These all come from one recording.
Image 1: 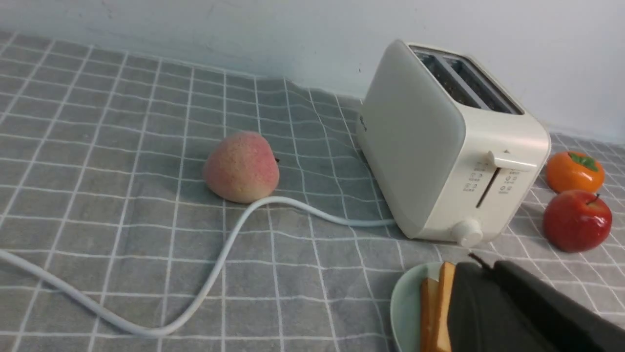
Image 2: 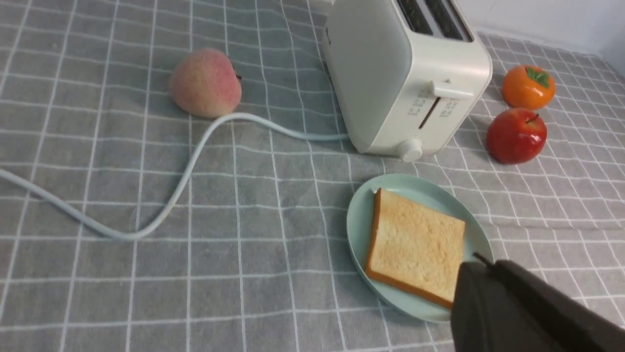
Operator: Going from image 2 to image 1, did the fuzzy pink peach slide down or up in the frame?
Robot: down
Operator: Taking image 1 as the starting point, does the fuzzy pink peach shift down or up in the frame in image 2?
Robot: up
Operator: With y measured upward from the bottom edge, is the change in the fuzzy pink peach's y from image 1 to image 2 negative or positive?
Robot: positive
